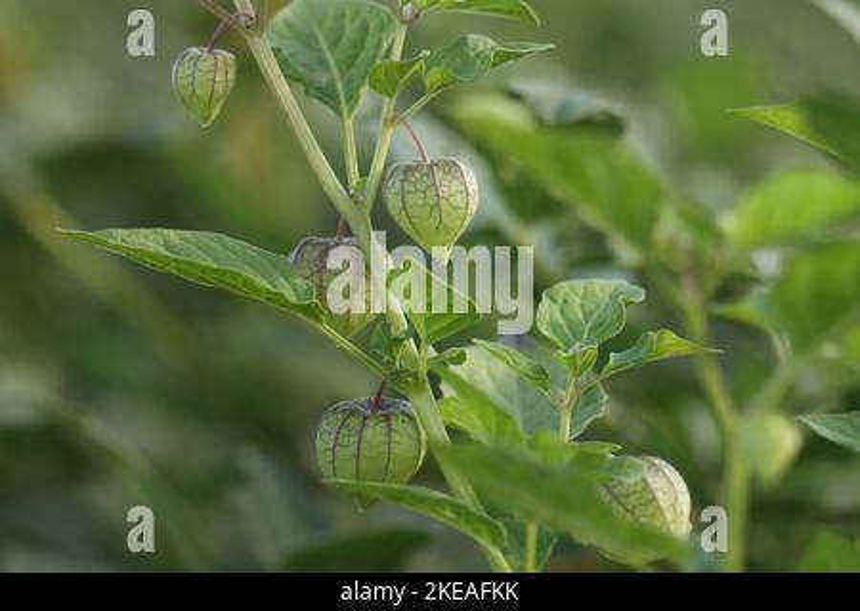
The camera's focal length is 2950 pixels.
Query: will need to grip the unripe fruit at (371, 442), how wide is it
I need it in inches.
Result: 0.9
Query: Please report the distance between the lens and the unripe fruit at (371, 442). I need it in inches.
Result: 23.5
